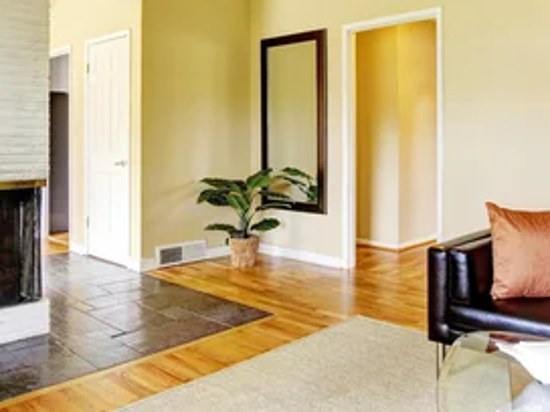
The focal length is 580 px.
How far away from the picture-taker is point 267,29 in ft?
17.8

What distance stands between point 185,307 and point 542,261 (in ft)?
7.16

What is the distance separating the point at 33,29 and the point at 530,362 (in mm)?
2919

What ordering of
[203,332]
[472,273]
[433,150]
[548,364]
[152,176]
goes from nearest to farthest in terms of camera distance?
[548,364], [472,273], [203,332], [152,176], [433,150]

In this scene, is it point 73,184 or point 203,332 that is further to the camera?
point 73,184

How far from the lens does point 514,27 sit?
3.98m

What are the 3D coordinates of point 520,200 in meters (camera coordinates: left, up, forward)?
(-1.66, 0.05, 4.09)

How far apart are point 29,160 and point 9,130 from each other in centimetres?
21

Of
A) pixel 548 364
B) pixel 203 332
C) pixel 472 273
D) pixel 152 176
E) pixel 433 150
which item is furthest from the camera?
pixel 433 150

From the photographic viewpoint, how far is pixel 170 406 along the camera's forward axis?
255cm

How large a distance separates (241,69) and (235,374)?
3.42 metres

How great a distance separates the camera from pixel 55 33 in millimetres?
5921

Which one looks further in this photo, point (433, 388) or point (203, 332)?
point (203, 332)

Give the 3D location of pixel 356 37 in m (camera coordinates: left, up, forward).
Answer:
(-0.76, 1.58, 5.32)

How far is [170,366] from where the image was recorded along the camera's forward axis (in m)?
2.98

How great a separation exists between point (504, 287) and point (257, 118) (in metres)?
3.37

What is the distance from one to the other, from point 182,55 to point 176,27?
0.25 m

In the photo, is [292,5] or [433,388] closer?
[433,388]

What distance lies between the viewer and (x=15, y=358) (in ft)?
10.0

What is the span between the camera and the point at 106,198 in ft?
17.3

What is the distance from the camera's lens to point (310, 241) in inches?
212

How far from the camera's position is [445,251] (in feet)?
9.00

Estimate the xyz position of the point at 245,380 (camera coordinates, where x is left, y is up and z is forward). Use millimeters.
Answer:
(145, -797, 2816)
